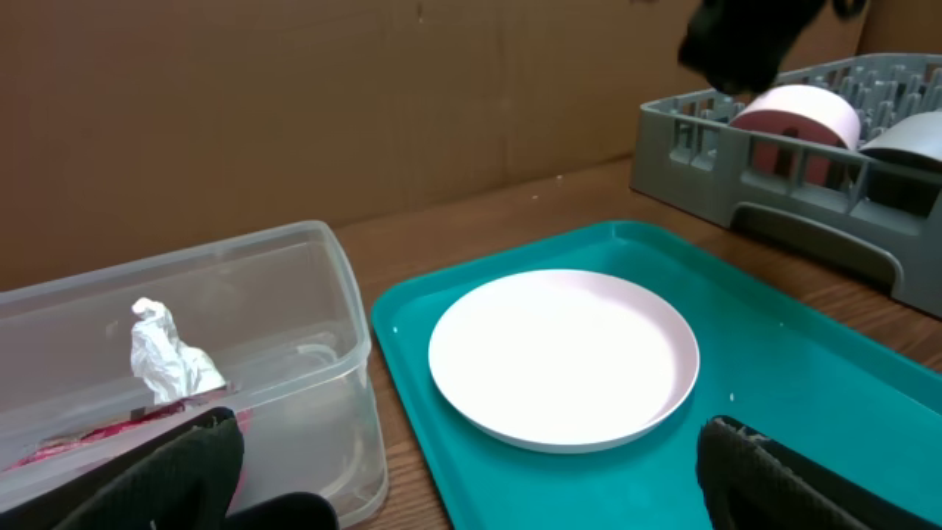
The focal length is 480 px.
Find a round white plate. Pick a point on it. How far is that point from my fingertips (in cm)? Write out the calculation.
Where the fingertips would meet: at (467, 435), depth ~ 9.5 cm
Round white plate: at (564, 354), depth ~ 35.2 cm
Ahead = object depth - fingertip depth = 35.2 - 9.5 = 25.7 cm
Right of the fingertips ~ 6.9 cm
Down from the fingertips ~ 3.1 cm
Total distance = sqrt(ahead**2 + right**2 + down**2) = sqrt(25.7**2 + 6.9**2 + 3.1**2) = 26.8 cm
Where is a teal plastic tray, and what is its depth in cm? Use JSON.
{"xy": [799, 376], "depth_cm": 31.7}
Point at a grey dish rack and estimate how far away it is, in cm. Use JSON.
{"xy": [861, 220], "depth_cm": 38.9}
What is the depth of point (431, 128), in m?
0.596
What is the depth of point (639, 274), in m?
0.440
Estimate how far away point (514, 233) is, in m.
0.547
